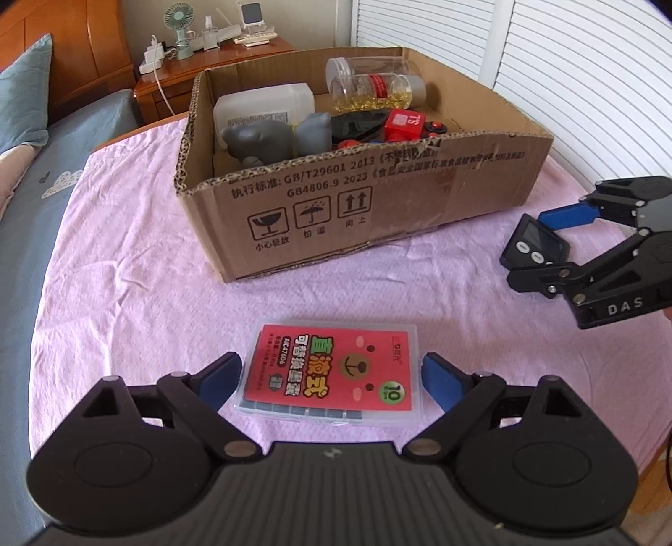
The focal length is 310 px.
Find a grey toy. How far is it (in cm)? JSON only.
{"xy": [260, 143], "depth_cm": 18.0}
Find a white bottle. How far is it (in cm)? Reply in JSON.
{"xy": [290, 103], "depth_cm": 21.8}
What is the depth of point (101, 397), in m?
0.071
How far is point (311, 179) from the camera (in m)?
0.144
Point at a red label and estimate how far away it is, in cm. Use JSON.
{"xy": [330, 368], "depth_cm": 14.2}
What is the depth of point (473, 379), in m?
0.099
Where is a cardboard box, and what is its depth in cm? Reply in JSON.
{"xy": [302, 211], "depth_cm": 16.0}
